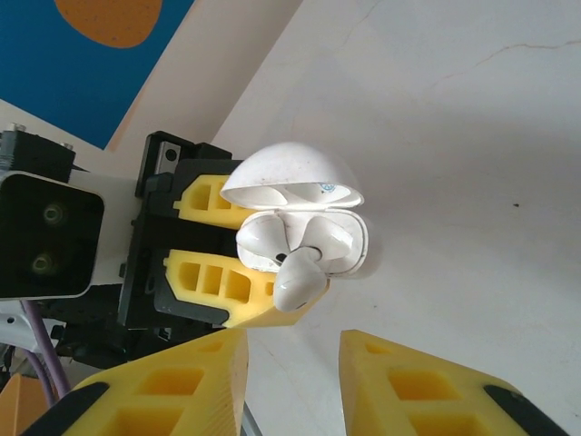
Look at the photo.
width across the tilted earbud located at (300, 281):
1.5 cm.
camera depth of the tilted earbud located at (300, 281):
9.9 cm.
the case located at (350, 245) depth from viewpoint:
10.3 cm.
